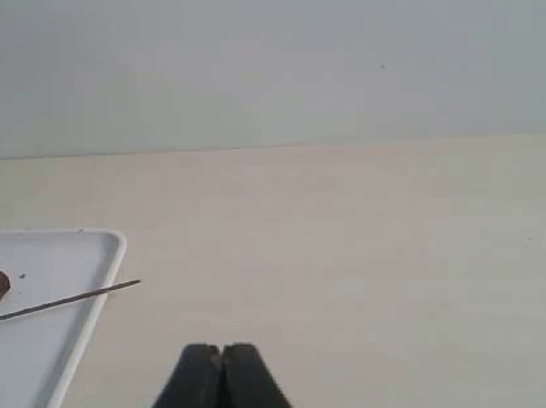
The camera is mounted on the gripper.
[request] Which is closer to where the photo was taken from, the surface at (3, 167) or the surface at (455, 345)?
[reply] the surface at (455, 345)
